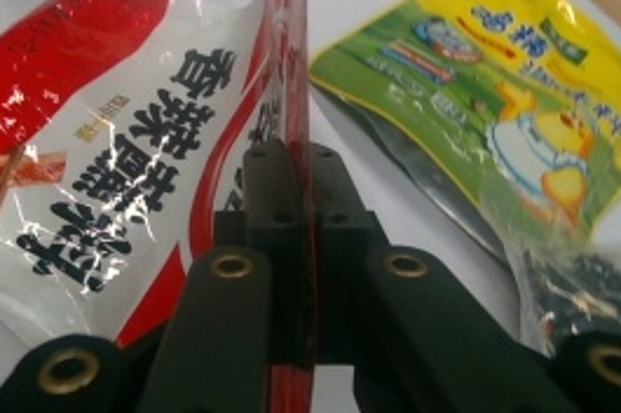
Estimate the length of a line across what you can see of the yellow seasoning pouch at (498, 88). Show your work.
Physical size ≈ 14.5 cm
Endpoints: (397, 4), (620, 191)
Apparent size = √((620 - 397)² + (191 - 4)²) = 291 px
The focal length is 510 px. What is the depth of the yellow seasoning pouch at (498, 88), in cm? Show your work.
Depth = focal length × physical size / apparent size = 510 × 14.5 / 291 = 25.4 cm
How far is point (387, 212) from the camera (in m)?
0.216
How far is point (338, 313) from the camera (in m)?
0.080
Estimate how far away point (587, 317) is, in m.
0.178
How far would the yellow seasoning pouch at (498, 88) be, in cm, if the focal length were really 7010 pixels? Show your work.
Depth = focal length × physical size / apparent size = 7010 × 14.5 / 291 = 349.3 cm
